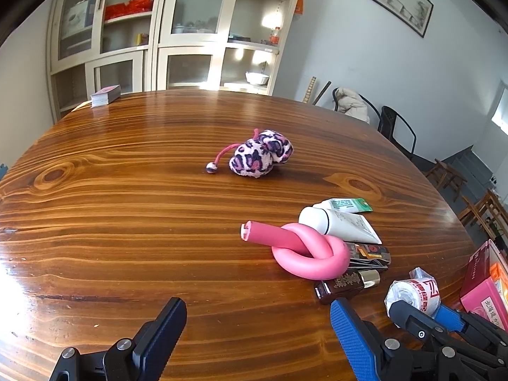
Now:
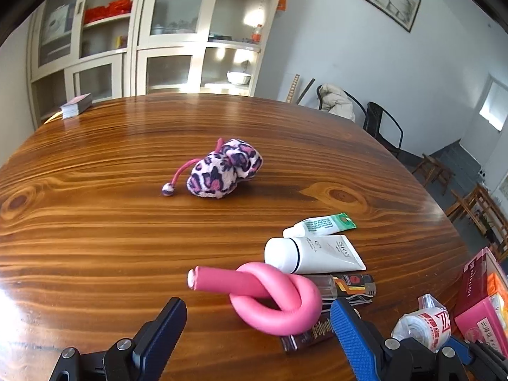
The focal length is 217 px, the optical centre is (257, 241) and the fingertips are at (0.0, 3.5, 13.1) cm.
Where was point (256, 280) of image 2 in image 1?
[295, 235]
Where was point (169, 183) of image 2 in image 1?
[213, 162]
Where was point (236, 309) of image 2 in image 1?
[277, 259]
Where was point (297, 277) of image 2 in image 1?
[329, 236]
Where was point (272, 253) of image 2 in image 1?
[307, 219]
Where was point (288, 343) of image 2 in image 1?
[322, 289]
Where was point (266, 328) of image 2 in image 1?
[303, 273]
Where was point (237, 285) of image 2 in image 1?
[280, 238]
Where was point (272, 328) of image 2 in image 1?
[308, 272]
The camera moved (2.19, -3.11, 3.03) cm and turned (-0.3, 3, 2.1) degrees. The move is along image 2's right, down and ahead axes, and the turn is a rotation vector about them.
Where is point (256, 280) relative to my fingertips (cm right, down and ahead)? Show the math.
Same point in image 1: (295, 235)
Lens distortion: small
Without the rotation = (295, 235) rotated by (0.3, -3, -2.1) degrees = (283, 233)
Shift in y = 233 − 280 = -47 px
Pixels from centre = 233 − 241 = -8 px
Depth = (focal length × move down − pixels from centre × move ahead) / shift = (217 × (-3.11) − (-8) × 3.03) / (-47) = (-674.87 − (-24.24)) / (-47) = -650.63 / (-47) = 13.8 cm
Right of the camera = (x − centre x) × depth / focal length = (256 − 257) × 13.8 / 217 = -0.1 cm
Down from the camera = (y − centre y) × depth / focal length = (280 − 241) × 13.8 / 217 = 2.5 cm
From the fingertips = (right, down, depth) − fingertips = (-0.1, 2.5, 13.8) − (0.0, 3.5, 13.1) = (-0.1, -1.0, 0.7) cm
Is that point where the fingertips would close? maybe
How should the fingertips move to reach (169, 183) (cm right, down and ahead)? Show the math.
Same point in image 1: (213, 162)
Lens distortion: too large to triangulate
Depth by eye ≈ 20.0 cm
Right of the camera ≈ -8.8 cm
Down from the camera ≈ -5.8 cm
From the fingertips = (right, down, depth) − fingertips = (-8.8, -5.8, 20.0) − (0.0, 3.5, 13.1) = (-8.8, -9.3, 6.9) cm
Is that point where the fingertips would close? no
